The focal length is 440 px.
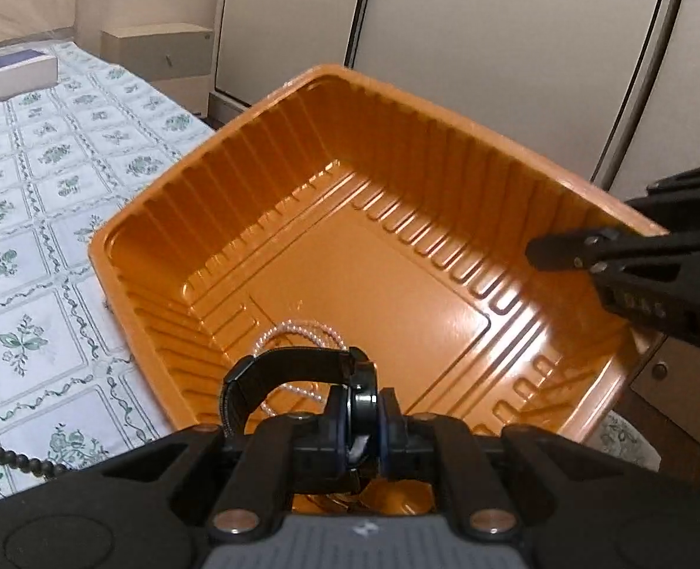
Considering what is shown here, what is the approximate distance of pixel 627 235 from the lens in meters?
0.16

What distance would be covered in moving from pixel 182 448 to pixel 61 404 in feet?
0.55

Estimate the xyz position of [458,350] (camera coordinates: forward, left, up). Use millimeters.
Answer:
(220, -56, -34)

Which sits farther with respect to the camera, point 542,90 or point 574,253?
point 542,90

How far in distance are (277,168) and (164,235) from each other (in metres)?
0.09

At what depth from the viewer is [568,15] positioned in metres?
0.79

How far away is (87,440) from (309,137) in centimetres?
24.0

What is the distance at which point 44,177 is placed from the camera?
14.64 inches

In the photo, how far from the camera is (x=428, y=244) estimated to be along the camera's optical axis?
26.0 cm

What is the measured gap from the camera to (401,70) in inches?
46.74

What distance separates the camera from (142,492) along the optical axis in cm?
6.3

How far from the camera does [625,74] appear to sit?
2.474ft

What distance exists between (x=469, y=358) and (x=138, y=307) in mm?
173

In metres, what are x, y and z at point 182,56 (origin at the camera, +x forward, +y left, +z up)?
(1.431, 0.652, 0.878)

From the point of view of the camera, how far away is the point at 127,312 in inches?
7.97

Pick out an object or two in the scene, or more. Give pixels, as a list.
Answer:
- black watch (290, 381)

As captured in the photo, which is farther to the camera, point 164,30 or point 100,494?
point 164,30

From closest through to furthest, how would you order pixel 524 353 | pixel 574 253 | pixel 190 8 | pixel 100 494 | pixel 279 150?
pixel 100 494 < pixel 574 253 < pixel 524 353 < pixel 279 150 < pixel 190 8
